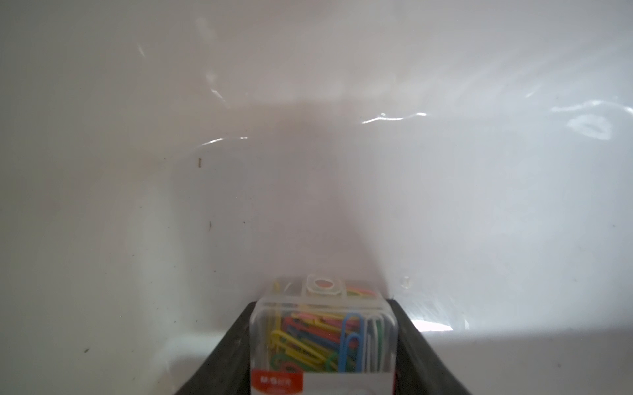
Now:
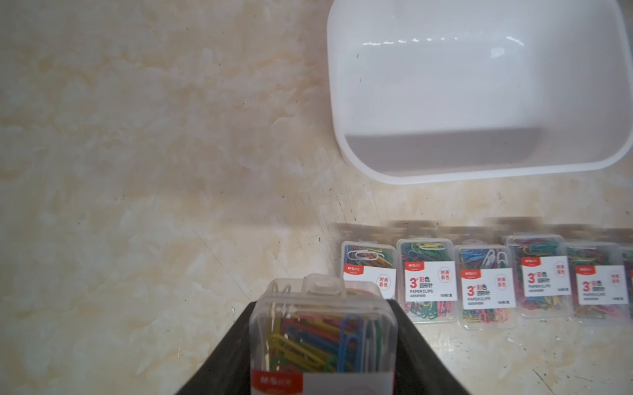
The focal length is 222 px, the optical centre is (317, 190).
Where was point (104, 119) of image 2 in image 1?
out of view
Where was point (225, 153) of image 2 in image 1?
out of view
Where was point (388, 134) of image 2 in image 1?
hidden
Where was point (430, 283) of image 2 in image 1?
out of view
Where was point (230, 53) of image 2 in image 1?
out of view
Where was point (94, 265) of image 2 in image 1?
out of view
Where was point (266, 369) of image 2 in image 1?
moved
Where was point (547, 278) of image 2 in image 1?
out of view
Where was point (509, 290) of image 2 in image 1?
out of view
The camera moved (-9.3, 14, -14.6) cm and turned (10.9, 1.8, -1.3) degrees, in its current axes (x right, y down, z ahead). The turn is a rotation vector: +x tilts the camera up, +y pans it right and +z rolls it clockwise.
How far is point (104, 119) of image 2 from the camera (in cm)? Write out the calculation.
Same point in image 1: out of view, so can't triangulate
Depth by eye: about 22.5 cm
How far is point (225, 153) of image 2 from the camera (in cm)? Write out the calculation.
Same point in image 1: out of view, so can't triangulate
Depth by eye: about 22.5 cm
